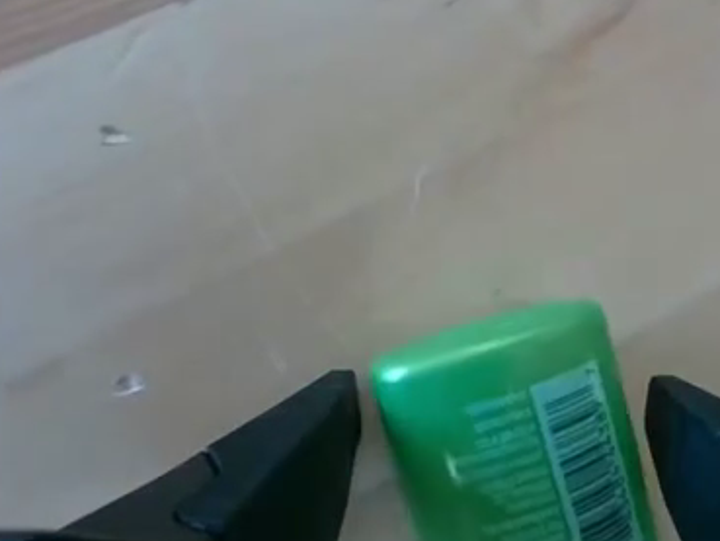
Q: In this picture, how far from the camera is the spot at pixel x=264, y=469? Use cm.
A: 7.2 cm
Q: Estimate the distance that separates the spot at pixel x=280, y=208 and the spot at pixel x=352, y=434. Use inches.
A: 1.5 in
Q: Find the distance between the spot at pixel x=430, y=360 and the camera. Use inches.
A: 3.3 in
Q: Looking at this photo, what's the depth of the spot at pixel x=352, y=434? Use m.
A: 0.101 m
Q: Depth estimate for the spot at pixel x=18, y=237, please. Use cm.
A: 9.9 cm
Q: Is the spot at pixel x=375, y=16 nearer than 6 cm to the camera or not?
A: No
